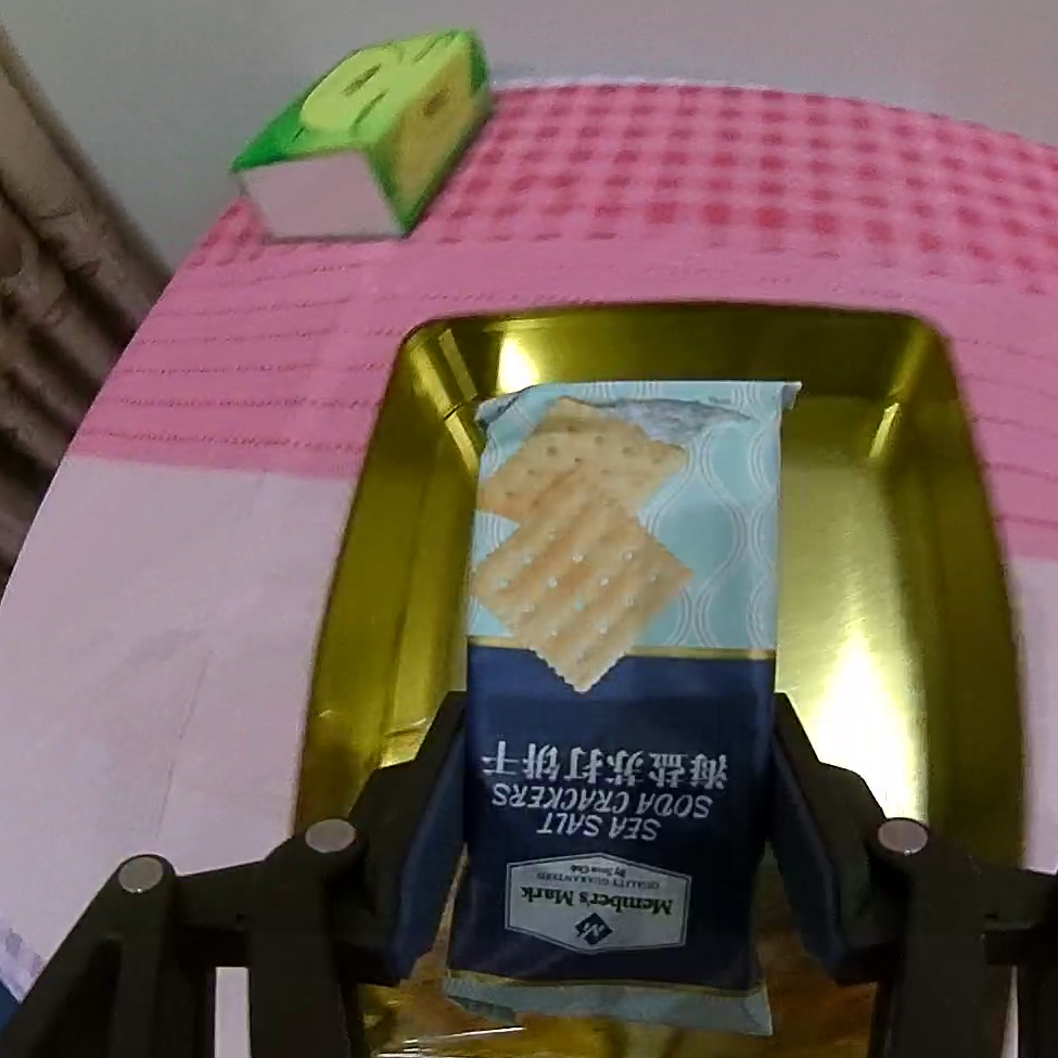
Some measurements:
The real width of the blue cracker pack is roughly 0.047 m.
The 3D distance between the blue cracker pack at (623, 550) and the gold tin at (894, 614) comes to 0.131 m.
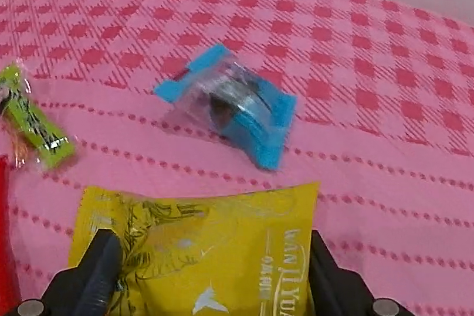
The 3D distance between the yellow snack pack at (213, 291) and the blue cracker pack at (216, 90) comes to 0.078 m.
